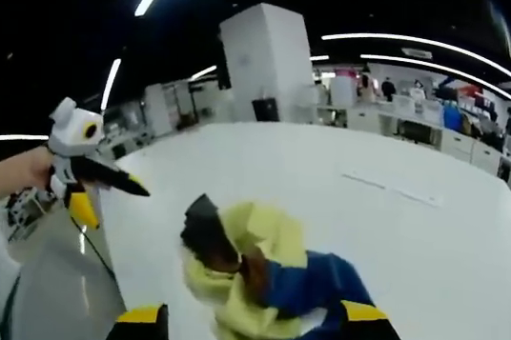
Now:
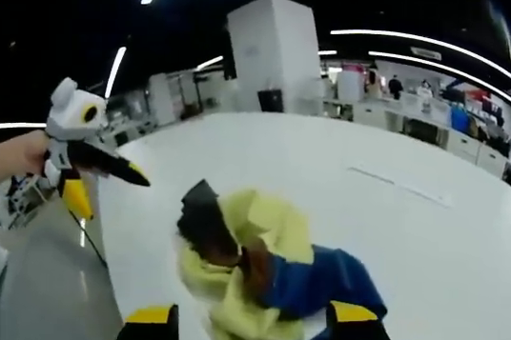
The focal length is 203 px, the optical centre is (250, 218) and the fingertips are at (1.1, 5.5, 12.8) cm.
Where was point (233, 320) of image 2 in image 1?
[237, 320]
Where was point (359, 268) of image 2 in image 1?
[351, 270]
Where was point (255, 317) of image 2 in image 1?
[257, 316]
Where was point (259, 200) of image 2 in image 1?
[256, 211]
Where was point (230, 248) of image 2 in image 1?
[231, 256]
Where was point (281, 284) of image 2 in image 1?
[278, 287]
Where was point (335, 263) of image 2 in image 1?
[327, 266]
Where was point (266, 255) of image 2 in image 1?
[263, 262]
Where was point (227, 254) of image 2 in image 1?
[228, 262]
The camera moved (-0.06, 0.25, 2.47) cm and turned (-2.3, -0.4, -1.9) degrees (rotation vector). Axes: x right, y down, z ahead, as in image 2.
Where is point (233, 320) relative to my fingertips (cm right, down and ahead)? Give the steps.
Match in image 1: (237, 320)
Lens distortion: too large to triangulate
Depth ≈ 16.9 cm
Right of the camera ≈ -1.6 cm
Down from the camera ≈ 9.4 cm
Offset = (right, down, depth) - fingertips = (-1.6, 9.4, 16.9) - (1.1, 5.5, 12.8) = (-2.7, 3.9, 4.1) cm
If I closed now, would that point be between the fingertips? no
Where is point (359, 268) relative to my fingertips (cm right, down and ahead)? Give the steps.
Match in image 1: (351, 270)
Lens distortion: too large to triangulate
Depth ≈ 21.3 cm
Right of the camera ≈ 13.1 cm
Down from the camera ≈ 6.0 cm
Offset = (right, down, depth) - fingertips = (13.1, 6.0, 21.3) - (1.1, 5.5, 12.8) = (12.0, 0.5, 8.5) cm
If I closed now, would that point be between the fingertips? no
